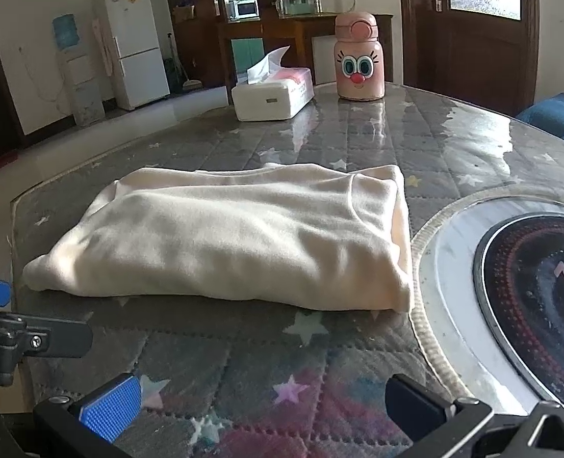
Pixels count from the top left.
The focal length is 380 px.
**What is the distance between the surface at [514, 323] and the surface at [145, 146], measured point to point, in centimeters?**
48.6 centimeters or so.

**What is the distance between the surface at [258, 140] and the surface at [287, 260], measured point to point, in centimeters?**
28.6 centimeters or so.

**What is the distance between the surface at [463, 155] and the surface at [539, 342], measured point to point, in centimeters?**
26.3 centimeters or so.

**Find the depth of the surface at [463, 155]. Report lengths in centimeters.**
Depth: 39.1 centimeters.

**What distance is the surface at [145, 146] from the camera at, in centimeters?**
I'd say 50.5 centimeters.

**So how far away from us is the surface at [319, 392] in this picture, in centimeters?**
Close to 17.0 centimeters.

